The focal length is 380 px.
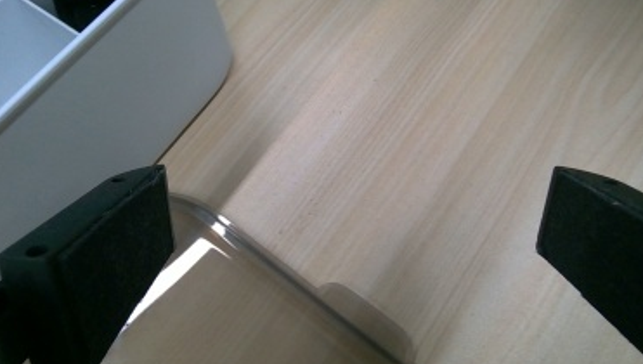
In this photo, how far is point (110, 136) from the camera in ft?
0.491

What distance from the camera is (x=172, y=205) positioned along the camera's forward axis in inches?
7.05

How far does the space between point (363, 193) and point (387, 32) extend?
93 mm

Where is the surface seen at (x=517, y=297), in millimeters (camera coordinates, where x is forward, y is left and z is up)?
(149, -79, -46)

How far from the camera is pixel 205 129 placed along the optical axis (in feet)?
0.633

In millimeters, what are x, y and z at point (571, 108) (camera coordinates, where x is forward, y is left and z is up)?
(175, -119, 35)

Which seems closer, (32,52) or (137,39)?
(137,39)

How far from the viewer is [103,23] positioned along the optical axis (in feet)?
0.394

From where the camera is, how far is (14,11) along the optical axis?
0.543 feet

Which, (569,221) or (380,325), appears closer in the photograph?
(569,221)

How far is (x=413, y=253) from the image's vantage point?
0.160 m

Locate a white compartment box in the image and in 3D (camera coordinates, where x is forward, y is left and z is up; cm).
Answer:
(92,101), at (13.4, 8.1, 2.8)

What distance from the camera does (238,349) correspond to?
154mm

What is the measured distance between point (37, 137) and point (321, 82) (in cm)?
12.3

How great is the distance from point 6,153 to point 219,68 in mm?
98

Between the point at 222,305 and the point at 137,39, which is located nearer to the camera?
the point at 137,39

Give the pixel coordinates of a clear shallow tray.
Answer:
(248, 335)

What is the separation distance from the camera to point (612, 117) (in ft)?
0.562

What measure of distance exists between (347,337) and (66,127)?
129 millimetres
